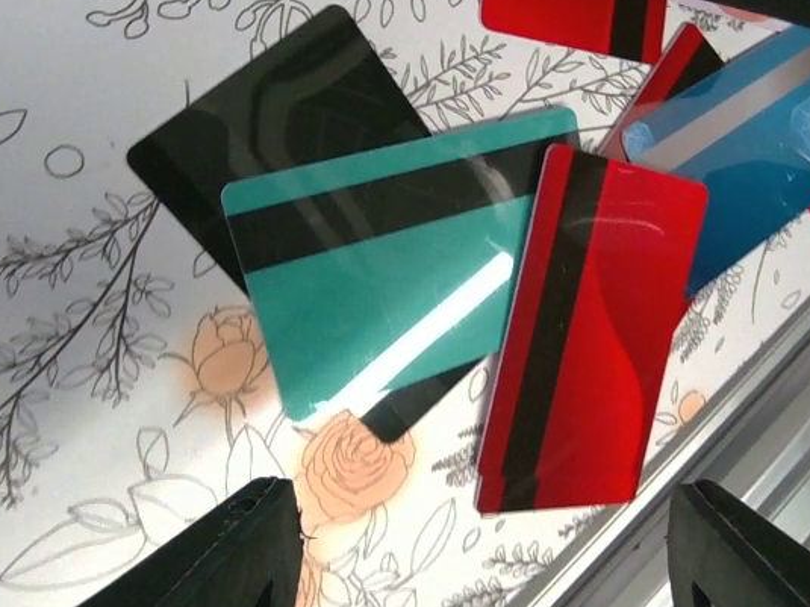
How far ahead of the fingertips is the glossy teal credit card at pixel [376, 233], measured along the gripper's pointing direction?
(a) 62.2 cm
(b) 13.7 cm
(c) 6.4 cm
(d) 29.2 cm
(c)
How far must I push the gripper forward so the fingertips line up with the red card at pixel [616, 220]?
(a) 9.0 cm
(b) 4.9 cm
(a)
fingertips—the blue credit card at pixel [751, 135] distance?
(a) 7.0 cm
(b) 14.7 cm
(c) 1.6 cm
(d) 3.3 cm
(b)
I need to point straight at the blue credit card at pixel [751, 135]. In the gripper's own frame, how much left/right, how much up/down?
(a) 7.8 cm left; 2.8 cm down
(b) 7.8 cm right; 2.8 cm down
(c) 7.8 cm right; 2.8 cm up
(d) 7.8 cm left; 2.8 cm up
(c)
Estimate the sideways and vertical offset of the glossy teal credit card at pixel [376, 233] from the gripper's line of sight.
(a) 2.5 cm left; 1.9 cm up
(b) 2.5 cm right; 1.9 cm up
(a)
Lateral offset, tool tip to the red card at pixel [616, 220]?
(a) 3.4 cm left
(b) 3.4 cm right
(b)
